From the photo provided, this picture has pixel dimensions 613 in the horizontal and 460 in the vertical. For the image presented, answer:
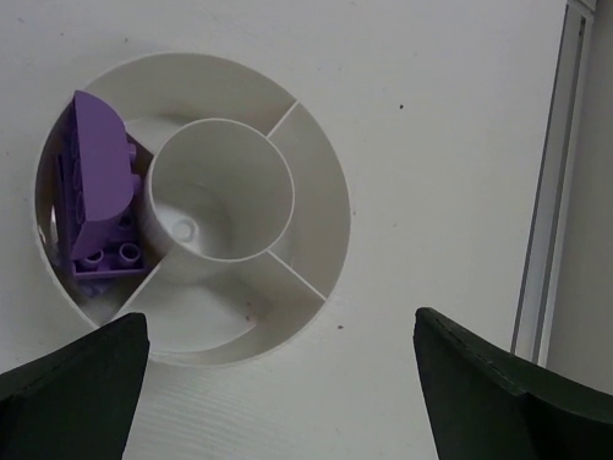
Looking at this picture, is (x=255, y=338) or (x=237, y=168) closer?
(x=237, y=168)

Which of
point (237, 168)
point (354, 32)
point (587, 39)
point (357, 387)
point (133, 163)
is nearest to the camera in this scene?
point (133, 163)

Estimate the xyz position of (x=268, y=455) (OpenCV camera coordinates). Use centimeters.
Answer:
(-2.5, 14.6, 30.4)

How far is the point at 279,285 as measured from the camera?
9.95 inches

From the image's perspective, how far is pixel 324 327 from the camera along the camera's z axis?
0.34 meters

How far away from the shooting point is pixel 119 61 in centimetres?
31.2

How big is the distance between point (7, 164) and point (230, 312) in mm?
153

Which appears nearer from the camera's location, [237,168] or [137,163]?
[137,163]

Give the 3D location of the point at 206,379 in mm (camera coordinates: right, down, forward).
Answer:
(-63, 94, 297)

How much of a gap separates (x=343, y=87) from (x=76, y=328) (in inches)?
10.16

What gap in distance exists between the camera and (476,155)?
1.421 feet

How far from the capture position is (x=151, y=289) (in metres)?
0.27

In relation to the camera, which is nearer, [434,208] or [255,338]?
[255,338]

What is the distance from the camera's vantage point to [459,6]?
0.46m

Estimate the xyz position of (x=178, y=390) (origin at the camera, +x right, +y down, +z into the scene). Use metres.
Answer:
(-0.079, 0.098, 0.288)

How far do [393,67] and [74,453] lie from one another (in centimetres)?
38.1

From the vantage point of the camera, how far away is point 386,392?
13.75 inches

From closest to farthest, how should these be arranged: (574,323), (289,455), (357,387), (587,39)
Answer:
(289,455), (357,387), (574,323), (587,39)

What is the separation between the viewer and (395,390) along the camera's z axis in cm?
35.3

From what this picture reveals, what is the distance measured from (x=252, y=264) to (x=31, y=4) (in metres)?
0.21

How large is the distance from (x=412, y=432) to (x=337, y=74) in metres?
0.28

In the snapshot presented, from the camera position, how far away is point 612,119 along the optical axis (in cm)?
51.8

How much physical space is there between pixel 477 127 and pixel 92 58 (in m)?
0.32
